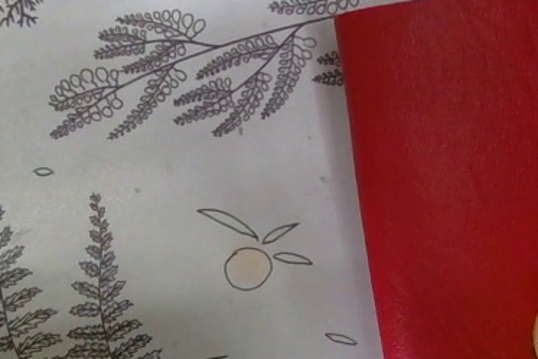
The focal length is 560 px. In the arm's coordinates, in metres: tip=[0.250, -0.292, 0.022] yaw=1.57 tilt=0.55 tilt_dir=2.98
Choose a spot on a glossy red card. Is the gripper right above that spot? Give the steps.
Glossy red card: pixel (527, 117)
Spot straight below the gripper: (254, 303)
Error right in the image: about 0.045 m
Error up in the image: about 0.032 m
Image right, in the arm's axes = (cos(yaw), sin(yaw)) = (cos(1.57), sin(1.57)) = (0.001, 1.000)
Image up, in the arm's axes = (-sin(yaw), cos(yaw)) = (-1.000, 0.001)
Move = error right * image right + error up * image up = 0.045 * (0.001, 1.000) + 0.032 * (-1.000, 0.001) = (-0.032, 0.045) m
Target = tip + move = (0.250, -0.292) + (-0.032, 0.045) = (0.218, -0.247) m
Length of the move = sqrt((-0.032)^2 + 0.045^2) = 0.055 m
Lined up (within 0.02 m)? 0.055 >= 0.02, so no
